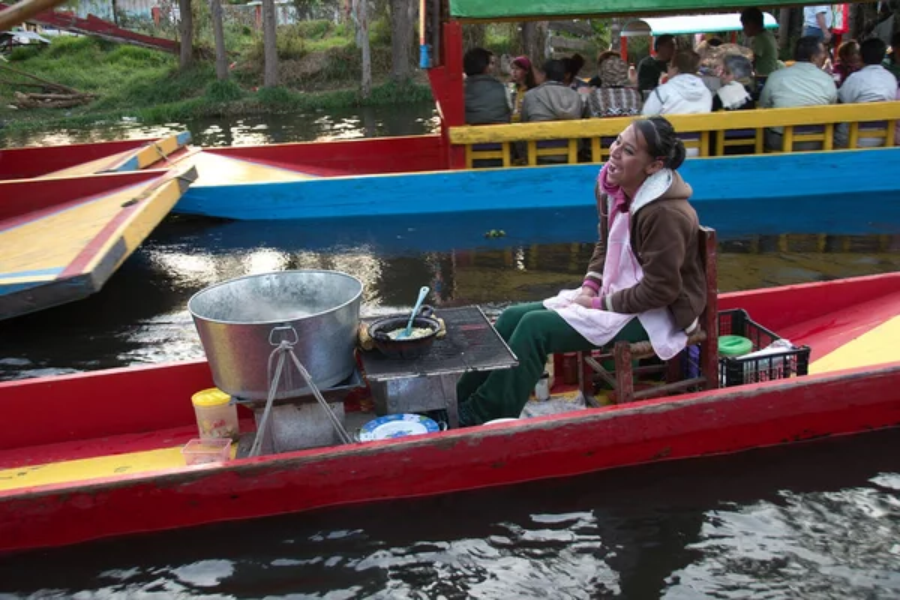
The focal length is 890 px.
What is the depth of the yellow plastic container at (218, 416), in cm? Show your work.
Edges: (215, 387), (215, 440)
Real span ~ 26.6 cm
Apparent span = 440 - 387 = 53 px
Distance from the camera = focal length * real span / apparent span = 890 * 26.6 / 53 = 446.7 cm
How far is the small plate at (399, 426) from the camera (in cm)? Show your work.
Edges: (358, 434), (438, 424)
Real span ~ 39.1 cm
Apparent span = sqrt((438 - 358)**2 + (434 - 424)**2) = 81 px
Distance from the camera = focal length * real span / apparent span = 890 * 39.1 / 81 = 429.6 cm
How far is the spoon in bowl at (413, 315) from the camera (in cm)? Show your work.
Edges: (428, 286), (401, 338)
Real span ~ 28.3 cm
Apparent span = sqrt((428 - 401)**2 + (338 - 286)**2) = 59 px
Distance from the camera = focal length * real span / apparent span = 890 * 28.3 / 59 = 426.9 cm
